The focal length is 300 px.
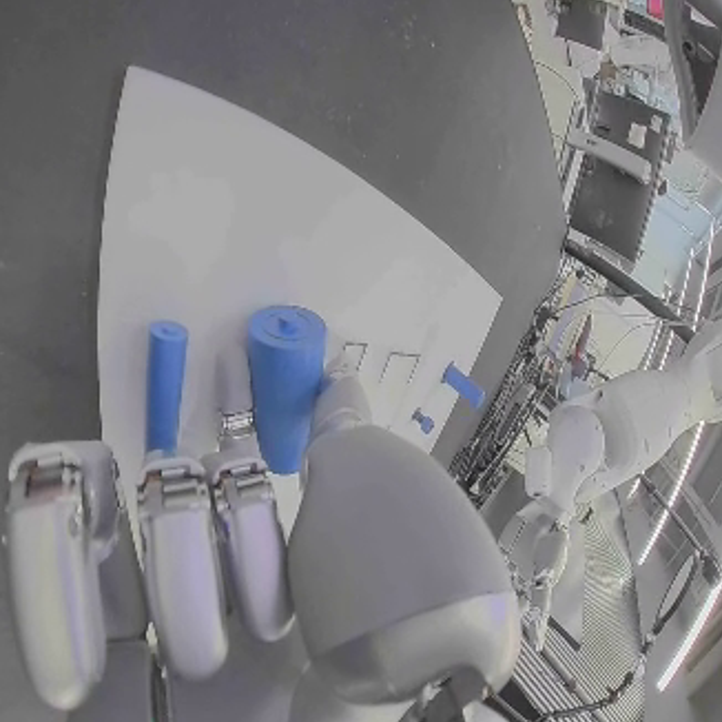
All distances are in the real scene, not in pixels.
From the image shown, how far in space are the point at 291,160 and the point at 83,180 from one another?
0.249 feet

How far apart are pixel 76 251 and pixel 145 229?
2.5 cm

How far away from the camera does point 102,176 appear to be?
0.219 feet

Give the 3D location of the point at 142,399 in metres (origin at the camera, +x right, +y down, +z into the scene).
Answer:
(-0.087, 0.010, 0.099)

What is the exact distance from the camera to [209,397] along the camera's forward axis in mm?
123

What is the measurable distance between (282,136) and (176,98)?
42 mm

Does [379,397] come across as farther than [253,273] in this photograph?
Yes

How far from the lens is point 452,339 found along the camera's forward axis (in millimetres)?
288

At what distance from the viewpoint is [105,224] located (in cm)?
6.9

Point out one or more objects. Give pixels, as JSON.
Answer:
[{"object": "blue peg", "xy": [286, 386]}]

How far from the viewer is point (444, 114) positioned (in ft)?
0.539

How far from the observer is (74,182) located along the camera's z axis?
0.060m

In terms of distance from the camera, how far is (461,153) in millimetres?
192

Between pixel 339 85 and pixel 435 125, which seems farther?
pixel 435 125

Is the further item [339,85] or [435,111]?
[435,111]

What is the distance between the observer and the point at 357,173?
0.455 ft

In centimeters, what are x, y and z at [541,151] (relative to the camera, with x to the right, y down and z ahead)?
(21.2, -19.8, 29.2)

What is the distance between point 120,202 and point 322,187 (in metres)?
0.081
